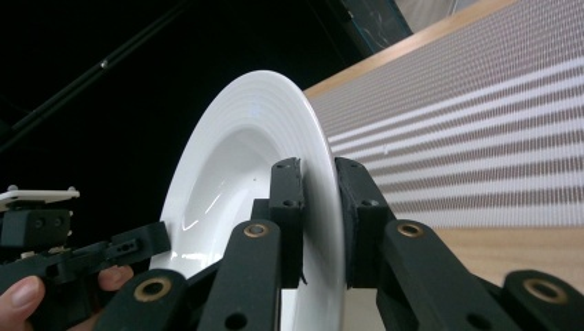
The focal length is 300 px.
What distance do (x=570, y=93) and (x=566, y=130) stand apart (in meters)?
0.038

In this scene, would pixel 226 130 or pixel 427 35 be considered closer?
pixel 226 130

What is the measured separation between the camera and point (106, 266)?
0.212 m

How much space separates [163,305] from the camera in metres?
0.049

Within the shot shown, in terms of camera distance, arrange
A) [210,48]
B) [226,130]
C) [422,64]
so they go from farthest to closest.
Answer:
[210,48], [422,64], [226,130]

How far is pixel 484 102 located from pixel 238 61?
1278mm

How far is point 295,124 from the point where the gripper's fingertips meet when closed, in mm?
23

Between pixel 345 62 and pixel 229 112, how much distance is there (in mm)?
1366

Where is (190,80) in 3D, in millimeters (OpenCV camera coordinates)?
(-432, -363, 1283)

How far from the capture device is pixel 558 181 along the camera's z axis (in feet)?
0.585

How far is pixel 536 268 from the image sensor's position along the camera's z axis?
0.514 ft

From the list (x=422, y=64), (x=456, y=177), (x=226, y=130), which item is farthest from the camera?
(x=422, y=64)

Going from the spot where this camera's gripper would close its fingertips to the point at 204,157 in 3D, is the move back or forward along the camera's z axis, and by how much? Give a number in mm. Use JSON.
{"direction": "forward", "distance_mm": 96}

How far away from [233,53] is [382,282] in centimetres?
144.6

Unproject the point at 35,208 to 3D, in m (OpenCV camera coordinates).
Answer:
(-0.236, 0.040, 0.274)

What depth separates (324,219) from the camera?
0.085 metres

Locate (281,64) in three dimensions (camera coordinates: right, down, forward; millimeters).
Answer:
(-48, -491, 1455)

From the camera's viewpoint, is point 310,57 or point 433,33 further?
point 310,57

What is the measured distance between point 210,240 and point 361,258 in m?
0.159

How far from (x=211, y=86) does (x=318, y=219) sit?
1348mm

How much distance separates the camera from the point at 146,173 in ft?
3.981

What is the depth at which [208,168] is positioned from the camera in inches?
8.25

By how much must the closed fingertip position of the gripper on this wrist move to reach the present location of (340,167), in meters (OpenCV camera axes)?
(0.007, -0.006, -0.016)

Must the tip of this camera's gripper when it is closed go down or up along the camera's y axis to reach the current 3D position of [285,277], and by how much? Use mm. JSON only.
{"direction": "down", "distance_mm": 23}

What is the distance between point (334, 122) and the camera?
0.450 metres

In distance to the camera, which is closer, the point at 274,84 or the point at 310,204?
the point at 310,204

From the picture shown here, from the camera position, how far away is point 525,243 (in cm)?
16.8
